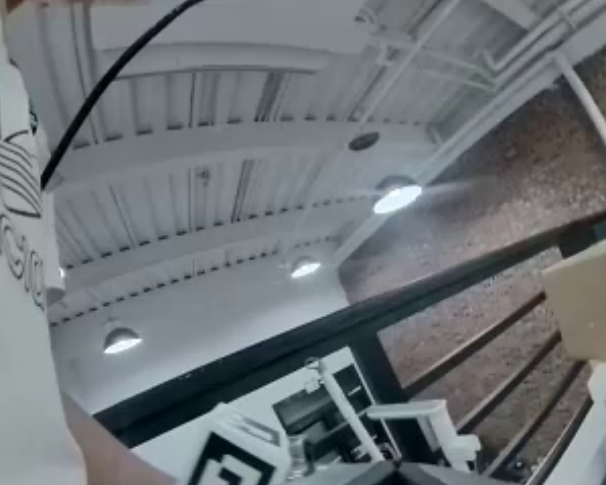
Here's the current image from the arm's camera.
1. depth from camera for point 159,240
~13 feet
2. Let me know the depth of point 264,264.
~17 feet
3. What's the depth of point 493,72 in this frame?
~8 feet
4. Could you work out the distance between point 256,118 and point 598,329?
~10 feet
